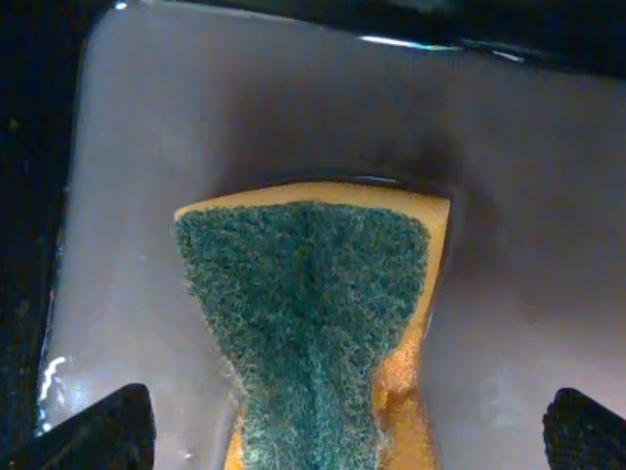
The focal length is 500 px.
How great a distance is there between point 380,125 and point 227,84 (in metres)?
0.038

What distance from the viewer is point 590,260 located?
0.111 meters

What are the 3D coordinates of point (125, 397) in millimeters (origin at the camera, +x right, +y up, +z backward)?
(-32, -28, -88)

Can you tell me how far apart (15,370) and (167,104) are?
0.077 m

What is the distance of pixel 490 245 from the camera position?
11.4 cm

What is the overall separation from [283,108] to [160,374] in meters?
0.076

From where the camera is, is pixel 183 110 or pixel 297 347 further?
pixel 183 110

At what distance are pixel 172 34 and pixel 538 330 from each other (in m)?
0.113

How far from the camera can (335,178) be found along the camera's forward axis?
0.117 metres

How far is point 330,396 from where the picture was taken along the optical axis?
0.096 m

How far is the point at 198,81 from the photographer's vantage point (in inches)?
4.80

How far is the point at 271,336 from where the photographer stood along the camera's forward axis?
0.099m

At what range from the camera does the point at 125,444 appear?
0.286 feet

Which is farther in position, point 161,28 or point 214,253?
point 161,28

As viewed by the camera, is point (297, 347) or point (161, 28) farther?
point (161, 28)

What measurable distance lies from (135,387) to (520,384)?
0.087m

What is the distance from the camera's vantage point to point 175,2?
0.395 ft

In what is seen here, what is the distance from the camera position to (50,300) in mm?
135

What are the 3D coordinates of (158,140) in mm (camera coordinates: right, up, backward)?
(-38, 23, -125)

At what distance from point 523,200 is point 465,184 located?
0.014 meters

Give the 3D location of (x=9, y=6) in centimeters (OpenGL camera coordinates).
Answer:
(-6.2, 4.7, -10.5)
